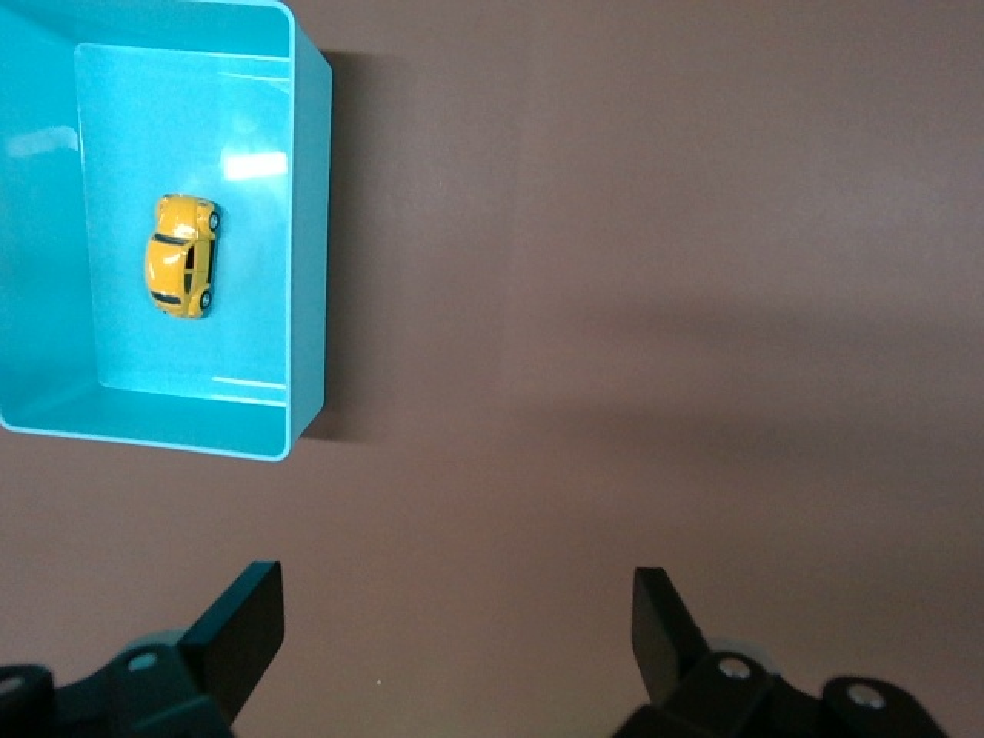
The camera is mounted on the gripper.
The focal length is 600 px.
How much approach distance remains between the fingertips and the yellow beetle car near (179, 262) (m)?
0.34 meters

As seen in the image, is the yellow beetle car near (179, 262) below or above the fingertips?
above

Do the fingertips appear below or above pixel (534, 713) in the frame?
above

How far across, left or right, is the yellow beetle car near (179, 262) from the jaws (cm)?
25 centimeters to the left

